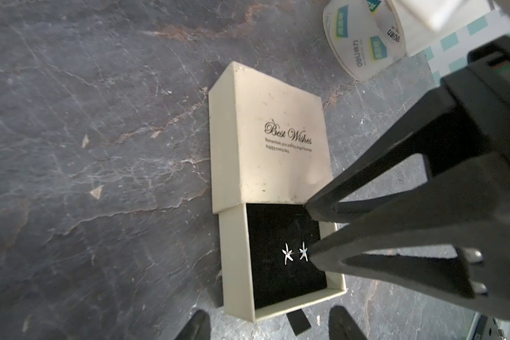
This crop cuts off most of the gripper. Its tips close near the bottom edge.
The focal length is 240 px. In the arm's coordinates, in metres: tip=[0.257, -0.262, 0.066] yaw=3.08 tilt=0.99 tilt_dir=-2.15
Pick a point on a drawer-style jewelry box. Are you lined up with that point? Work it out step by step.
Drawer-style jewelry box: pixel (267, 136)
Going straight down, the gripper lands at: (210, 309)
Offset right in the picture: about 0.011 m
Offset up in the picture: about 0.090 m
Picture right, in the arm's axes = (cos(yaw), sin(yaw)) = (cos(3.08), sin(3.08)) = (-0.998, 0.062)
Picture up, in the arm's axes = (-sin(yaw), cos(yaw)) = (-0.062, -0.998)
Move = offset right * picture right + offset up * picture up = 0.011 * (-0.998, 0.062) + 0.090 * (-0.062, -0.998) = (-0.017, -0.089) m
New position = tip + move = (0.257, -0.262) + (-0.017, -0.089) = (0.240, -0.351) m
Length of the move = sqrt((-0.017)^2 + (-0.089)^2) = 0.091 m
Lined up (within 0.02 m)? 0.091 >= 0.02, so no
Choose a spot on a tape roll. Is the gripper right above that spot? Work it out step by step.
Tape roll: pixel (361, 28)
Going straight down, the gripper lands at: (210, 309)
Offset right in the picture: about 0.136 m
Offset up in the picture: about 0.256 m
Picture right, in the arm's axes = (cos(yaw), sin(yaw)) = (cos(3.08), sin(3.08)) = (-0.998, 0.062)
Picture up, in the arm's axes = (-sin(yaw), cos(yaw)) = (-0.062, -0.998)
Move = offset right * picture right + offset up * picture up = 0.136 * (-0.998, 0.062) + 0.256 * (-0.062, -0.998) = (-0.152, -0.247) m
New position = tip + move = (0.257, -0.262) + (-0.152, -0.247) = (0.105, -0.509) m
Length of the move = sqrt((-0.152)^2 + (-0.247)^2) = 0.290 m
Lined up (within 0.02 m)? 0.290 >= 0.02, so no
